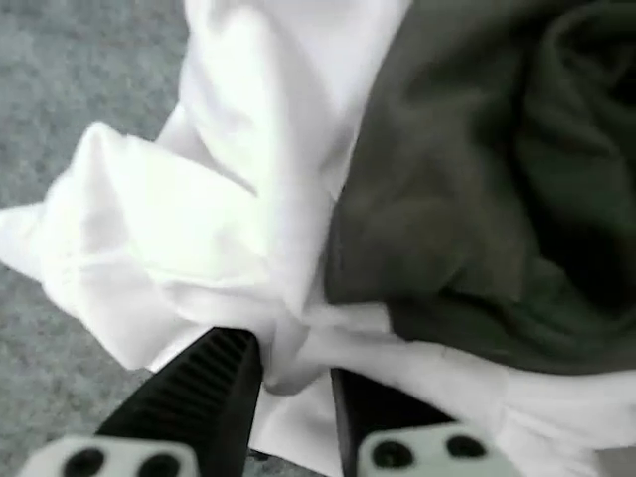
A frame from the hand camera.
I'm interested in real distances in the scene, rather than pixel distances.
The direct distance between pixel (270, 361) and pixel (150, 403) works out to 35 mm.
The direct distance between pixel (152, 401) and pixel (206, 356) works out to 17 mm.
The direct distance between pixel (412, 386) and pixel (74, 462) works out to 62 mm.
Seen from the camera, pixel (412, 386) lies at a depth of 93 mm.
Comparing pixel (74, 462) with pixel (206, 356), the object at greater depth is pixel (206, 356).
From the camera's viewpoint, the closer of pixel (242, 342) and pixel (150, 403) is pixel (150, 403).
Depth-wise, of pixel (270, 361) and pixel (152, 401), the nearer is pixel (152, 401).
